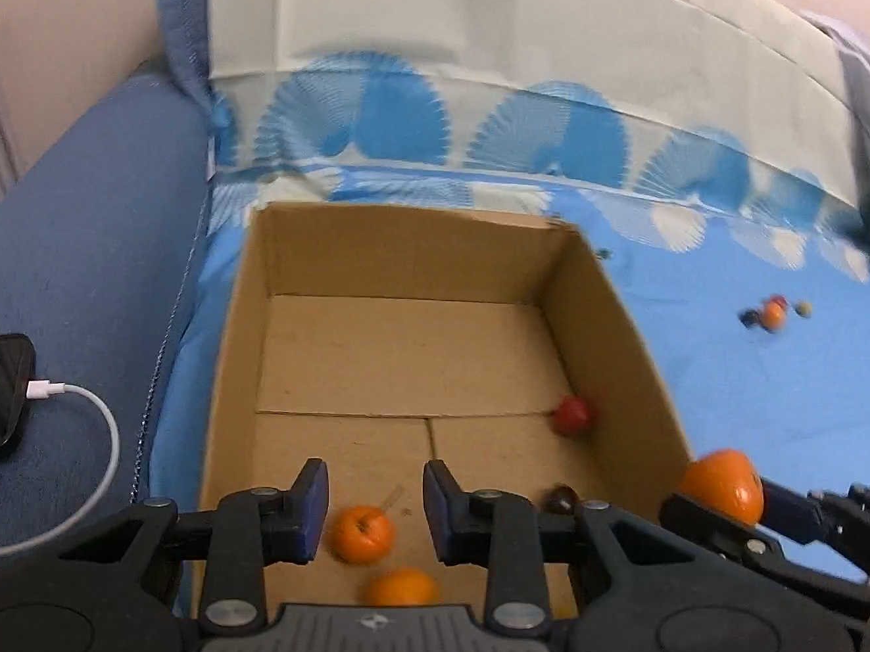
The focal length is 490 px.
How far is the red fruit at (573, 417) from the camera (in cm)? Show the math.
Physical size ≈ 3.7 cm
Opposite edges: (558, 435), (588, 401)
Size in pixels = √((588 − 558)² + (435 − 401)²) = 45 px
Depth = focal length × physical size / size in pixels = 490 × 3.7 / 45 = 40.3 cm
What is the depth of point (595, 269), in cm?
38.2
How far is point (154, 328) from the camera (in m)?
0.376
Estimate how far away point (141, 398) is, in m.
0.346
